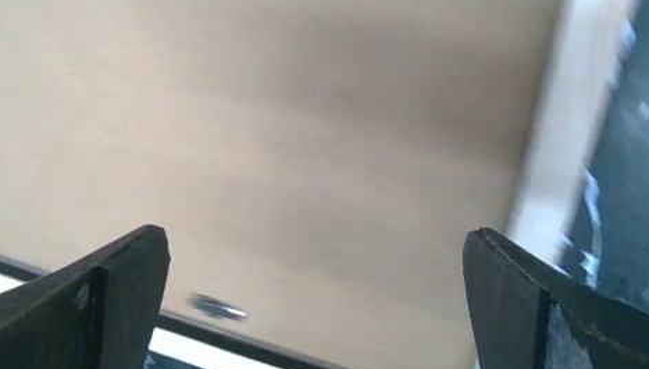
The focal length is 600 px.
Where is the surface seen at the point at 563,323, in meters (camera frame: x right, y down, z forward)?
(0.034, 0.019, 0.084)

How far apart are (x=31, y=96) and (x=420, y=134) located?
155mm

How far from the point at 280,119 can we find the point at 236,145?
21mm

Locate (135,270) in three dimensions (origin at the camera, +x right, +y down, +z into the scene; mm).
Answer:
(-39, 18, 127)

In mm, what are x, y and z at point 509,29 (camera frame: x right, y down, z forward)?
(51, -43, 164)

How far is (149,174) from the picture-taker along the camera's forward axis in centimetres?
23.5

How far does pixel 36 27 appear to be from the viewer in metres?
0.221

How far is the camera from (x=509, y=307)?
10.8cm

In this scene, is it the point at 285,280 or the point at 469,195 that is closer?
the point at 469,195

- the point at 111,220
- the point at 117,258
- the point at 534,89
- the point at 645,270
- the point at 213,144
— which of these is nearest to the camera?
the point at 117,258

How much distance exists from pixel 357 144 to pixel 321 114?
15mm

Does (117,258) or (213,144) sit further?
(213,144)

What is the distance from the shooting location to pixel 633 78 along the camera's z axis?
0.548 ft

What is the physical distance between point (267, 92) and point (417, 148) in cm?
5.3

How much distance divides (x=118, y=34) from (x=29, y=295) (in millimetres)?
134

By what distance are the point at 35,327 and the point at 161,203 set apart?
0.512 feet

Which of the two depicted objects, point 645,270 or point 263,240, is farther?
point 263,240

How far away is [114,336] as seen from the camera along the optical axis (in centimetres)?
11.5

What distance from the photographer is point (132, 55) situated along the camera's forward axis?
0.212m

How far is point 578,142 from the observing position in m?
0.173

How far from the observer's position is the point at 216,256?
24.3 centimetres

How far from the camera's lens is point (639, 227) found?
0.186 m

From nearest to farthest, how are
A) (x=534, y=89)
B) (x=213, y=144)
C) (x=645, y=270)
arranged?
1. (x=534, y=89)
2. (x=645, y=270)
3. (x=213, y=144)
